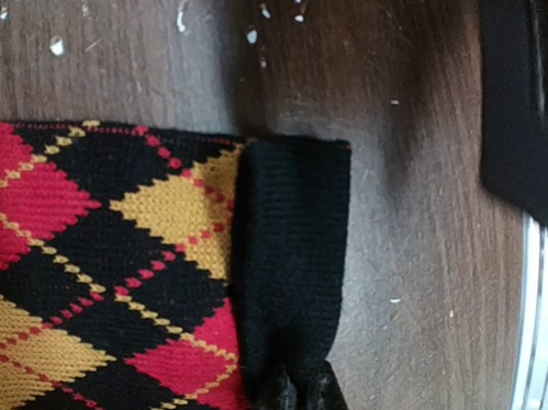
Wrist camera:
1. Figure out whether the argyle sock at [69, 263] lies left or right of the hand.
left
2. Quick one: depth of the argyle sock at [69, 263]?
approx. 0.068 m
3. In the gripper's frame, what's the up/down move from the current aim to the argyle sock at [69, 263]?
up: 0.044 m
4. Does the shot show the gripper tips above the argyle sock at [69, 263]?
no
